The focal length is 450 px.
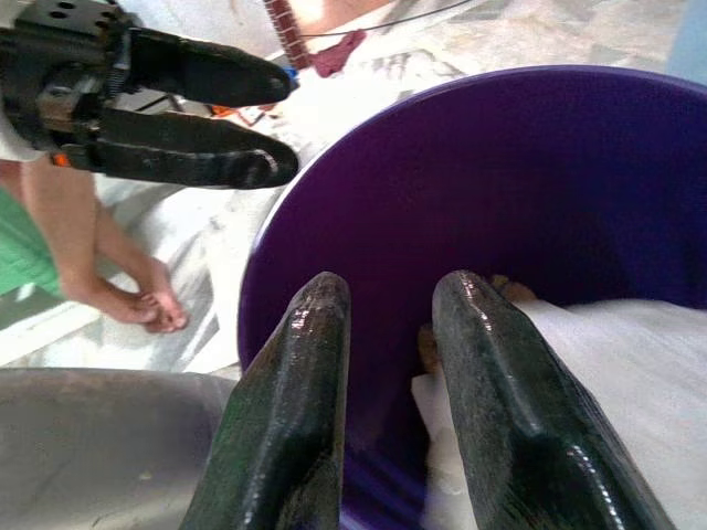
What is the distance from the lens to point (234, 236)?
1098mm

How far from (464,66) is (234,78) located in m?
1.149

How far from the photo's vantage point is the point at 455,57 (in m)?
1.267

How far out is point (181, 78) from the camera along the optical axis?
0.748ft

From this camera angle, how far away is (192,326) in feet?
3.179

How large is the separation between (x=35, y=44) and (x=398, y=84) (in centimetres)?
122.8

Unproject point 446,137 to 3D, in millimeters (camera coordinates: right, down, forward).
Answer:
(67, -87, 311)

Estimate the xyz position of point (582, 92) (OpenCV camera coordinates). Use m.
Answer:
(0.133, -0.097, 0.253)

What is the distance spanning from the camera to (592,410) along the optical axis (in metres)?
0.060

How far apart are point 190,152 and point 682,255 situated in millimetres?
279

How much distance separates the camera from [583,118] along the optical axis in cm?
26.5

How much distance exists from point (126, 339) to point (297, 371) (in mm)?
1082

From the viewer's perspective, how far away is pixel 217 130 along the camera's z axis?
173 mm

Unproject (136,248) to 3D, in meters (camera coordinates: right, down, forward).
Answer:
(-0.497, -0.031, 1.035)

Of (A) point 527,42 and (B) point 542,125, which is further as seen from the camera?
(A) point 527,42

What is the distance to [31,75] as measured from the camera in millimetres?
158

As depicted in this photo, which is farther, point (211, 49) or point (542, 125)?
point (542, 125)

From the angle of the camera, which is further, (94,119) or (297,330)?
(94,119)

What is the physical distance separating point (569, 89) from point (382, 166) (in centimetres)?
12.6

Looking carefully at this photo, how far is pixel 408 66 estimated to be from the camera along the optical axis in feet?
4.324

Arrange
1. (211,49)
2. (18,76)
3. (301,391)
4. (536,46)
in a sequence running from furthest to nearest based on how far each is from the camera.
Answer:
(536,46), (211,49), (18,76), (301,391)

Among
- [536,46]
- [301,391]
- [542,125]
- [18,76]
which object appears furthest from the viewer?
[536,46]
